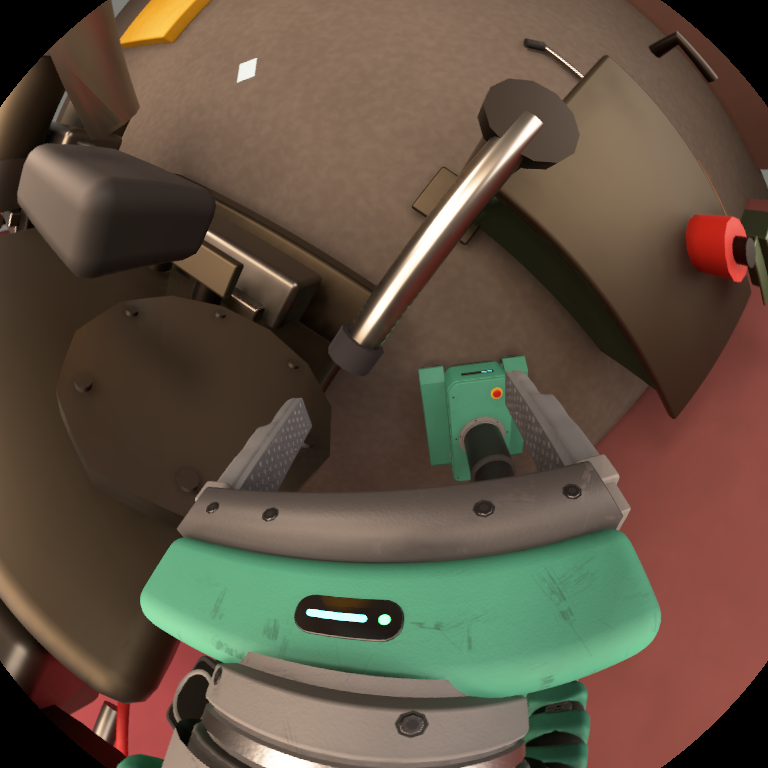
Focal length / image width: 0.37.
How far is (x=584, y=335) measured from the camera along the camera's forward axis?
1104 mm

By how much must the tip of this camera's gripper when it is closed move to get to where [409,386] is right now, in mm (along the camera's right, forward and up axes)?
(107, 1156, -2)

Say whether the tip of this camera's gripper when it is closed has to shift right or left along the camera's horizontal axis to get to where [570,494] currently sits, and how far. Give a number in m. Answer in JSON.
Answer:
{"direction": "right", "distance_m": 0.030}

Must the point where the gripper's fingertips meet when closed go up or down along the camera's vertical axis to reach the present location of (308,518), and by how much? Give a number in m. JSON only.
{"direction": "down", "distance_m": 0.022}

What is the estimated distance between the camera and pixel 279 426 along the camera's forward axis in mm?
130

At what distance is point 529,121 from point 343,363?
418mm

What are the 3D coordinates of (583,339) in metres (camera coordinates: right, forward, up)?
(0.945, 1.113, 0.211)

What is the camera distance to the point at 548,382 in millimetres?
1227

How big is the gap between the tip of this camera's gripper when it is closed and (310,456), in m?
0.259

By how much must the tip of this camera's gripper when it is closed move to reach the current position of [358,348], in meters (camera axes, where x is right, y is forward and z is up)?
(-0.043, 0.214, 0.055)

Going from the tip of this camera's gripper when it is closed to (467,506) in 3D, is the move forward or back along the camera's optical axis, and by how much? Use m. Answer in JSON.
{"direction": "back", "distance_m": 0.097}

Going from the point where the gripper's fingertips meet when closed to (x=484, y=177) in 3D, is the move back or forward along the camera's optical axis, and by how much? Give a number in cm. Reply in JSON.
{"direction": "forward", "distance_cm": 11.1}

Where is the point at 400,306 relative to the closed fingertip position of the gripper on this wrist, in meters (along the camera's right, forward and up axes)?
(0.011, 0.199, 0.107)

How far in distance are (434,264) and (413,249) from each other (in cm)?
3.2

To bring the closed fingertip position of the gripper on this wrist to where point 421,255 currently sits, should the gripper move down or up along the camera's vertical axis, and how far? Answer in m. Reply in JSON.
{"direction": "up", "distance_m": 0.163}

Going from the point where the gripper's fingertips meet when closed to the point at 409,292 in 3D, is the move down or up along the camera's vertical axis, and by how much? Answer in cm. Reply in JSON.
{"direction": "up", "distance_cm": 12.3}

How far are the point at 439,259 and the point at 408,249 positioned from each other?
4.0cm

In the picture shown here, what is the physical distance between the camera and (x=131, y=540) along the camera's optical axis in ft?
0.599

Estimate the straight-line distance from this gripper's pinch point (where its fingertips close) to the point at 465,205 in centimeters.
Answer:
27.1

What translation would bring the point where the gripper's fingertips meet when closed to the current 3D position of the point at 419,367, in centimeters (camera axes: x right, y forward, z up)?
(14.8, 111.1, 8.3)
